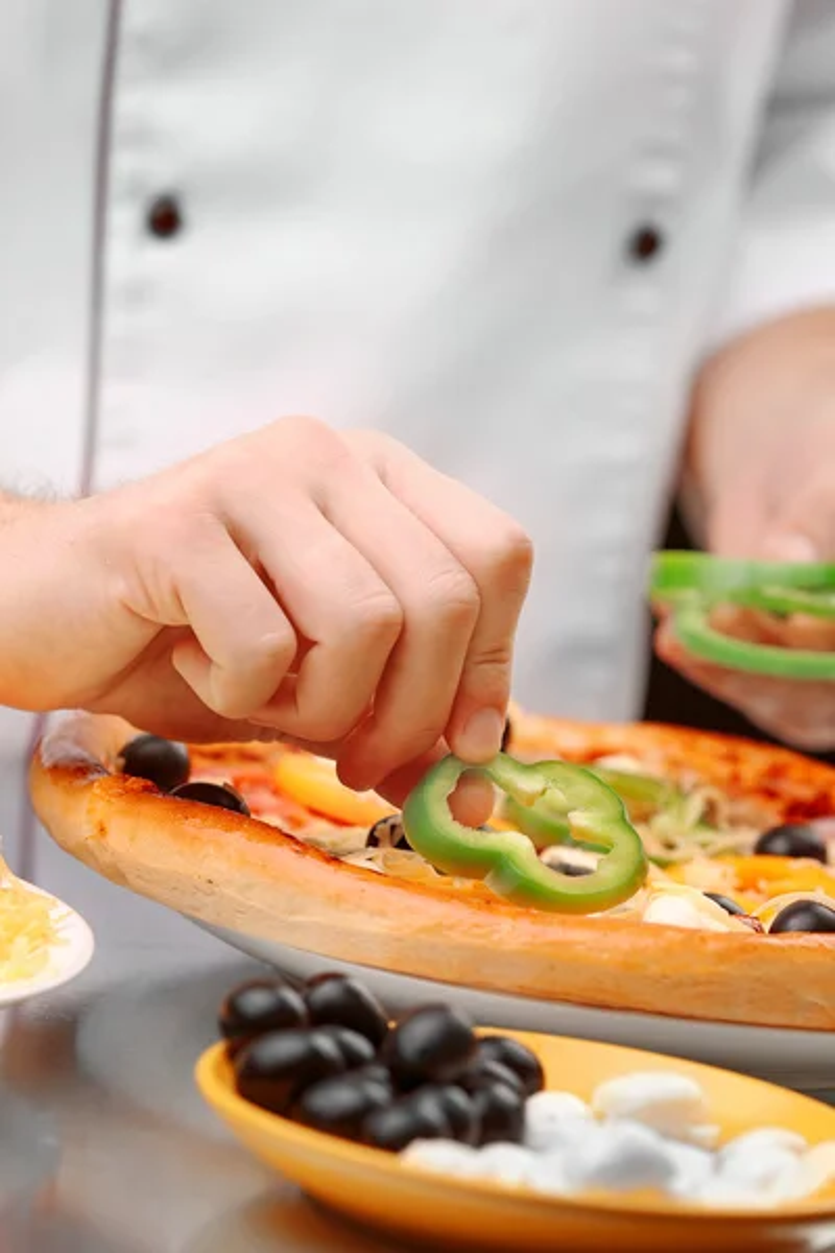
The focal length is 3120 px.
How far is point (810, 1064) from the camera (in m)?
0.832
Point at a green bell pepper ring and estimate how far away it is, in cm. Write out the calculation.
Pixel: (518, 848)
Edges: (403, 807), (646, 861)
Size in pixels = √((646 - 403)² + (861 - 807)²) = 249 px
Real size ≈ 7.0 cm
Distance = focal length × real size / size in pixels = 3120 × 7.0 / 249 = 87.7 cm
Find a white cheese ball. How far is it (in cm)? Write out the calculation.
Pixel: (656, 1103)
Edges: (595, 1091), (708, 1118)
Size in pixels = √((708 - 595)² + (1118 - 1091)²) = 116 px
Real size ≈ 2.7 cm
Distance = focal length × real size / size in pixels = 3120 × 2.7 / 116 = 72.6 cm
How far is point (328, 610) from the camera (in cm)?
86.4
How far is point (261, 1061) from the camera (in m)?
0.706
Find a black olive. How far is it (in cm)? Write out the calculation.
Pixel: (284, 1068)
Edges: (236, 1084), (337, 1049)
Size in pixels = √((337 - 236)² + (1084 - 1049)²) = 107 px
Real size ≈ 2.4 cm
Distance = focal length × real size / size in pixels = 3120 × 2.4 / 107 = 70.0 cm
